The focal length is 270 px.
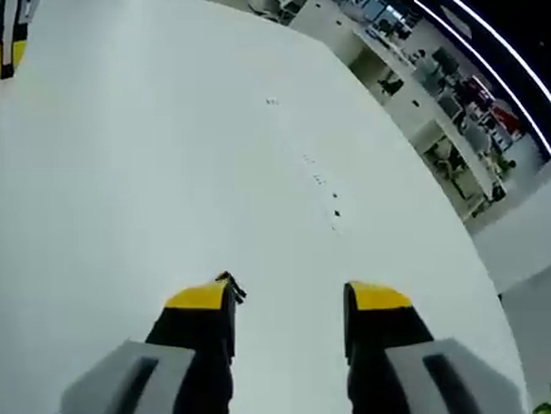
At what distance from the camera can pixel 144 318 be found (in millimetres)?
183

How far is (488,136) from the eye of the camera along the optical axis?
2.484 metres

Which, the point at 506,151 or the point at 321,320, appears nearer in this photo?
the point at 321,320

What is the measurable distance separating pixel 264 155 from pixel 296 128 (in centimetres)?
11.3

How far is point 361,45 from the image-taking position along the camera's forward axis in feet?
6.861

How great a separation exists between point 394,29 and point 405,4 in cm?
54.9

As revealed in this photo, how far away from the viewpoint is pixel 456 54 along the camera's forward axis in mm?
3077

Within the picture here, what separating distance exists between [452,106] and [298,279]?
3602 millimetres

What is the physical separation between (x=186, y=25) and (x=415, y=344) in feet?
1.986

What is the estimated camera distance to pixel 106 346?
0.153 meters

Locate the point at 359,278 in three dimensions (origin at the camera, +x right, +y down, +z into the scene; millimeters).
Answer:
(110, 98, 338)

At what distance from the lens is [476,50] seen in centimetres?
276.0

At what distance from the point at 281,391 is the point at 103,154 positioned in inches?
11.23

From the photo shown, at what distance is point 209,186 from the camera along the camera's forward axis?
286mm

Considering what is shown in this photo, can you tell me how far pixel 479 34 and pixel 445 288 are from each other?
14.202 ft

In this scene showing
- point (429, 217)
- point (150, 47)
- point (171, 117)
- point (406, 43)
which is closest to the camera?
point (171, 117)

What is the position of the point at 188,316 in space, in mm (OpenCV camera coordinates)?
(-31, 39, 86)

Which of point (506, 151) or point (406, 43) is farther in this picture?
point (406, 43)

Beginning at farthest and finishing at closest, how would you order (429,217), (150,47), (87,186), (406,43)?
(406,43), (429,217), (150,47), (87,186)

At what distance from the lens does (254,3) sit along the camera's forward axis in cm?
257.5

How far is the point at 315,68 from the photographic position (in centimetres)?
68.0

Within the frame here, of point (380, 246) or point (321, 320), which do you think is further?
point (380, 246)

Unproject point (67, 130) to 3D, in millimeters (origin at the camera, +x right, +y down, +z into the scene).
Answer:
(-222, -71, 210)
